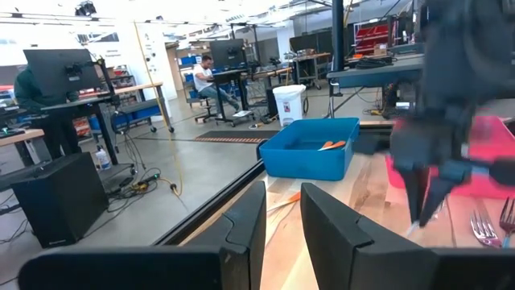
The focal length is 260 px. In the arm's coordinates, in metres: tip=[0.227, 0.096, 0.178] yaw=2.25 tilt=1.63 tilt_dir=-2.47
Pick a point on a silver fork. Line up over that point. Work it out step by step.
Silver fork: at (484, 230)
Where the gripper would land: below the picture
Offset right in the picture ≈ 0.253 m
Offset up in the picture ≈ 0.190 m
Picture right, in the arm's axes = (cos(yaw), sin(yaw)) = (cos(2.25), sin(2.25)) = (-0.628, 0.778)
Picture up, in the arm's axes = (-sin(yaw), cos(yaw)) = (-0.778, -0.628)
Move = offset right × picture right + offset up × picture up = 0.253 × (-0.628, 0.778) + 0.190 × (-0.778, -0.628) = (-0.307, 0.078) m
Goal = tip + move = (0.227, 0.096) + (-0.307, 0.078) = (-0.080, 0.174) m
Length of the move = √((-0.307)² + 0.078²) = 0.317 m
Already lined up (within 0.02 m)? 0.317 ≥ 0.02, so no
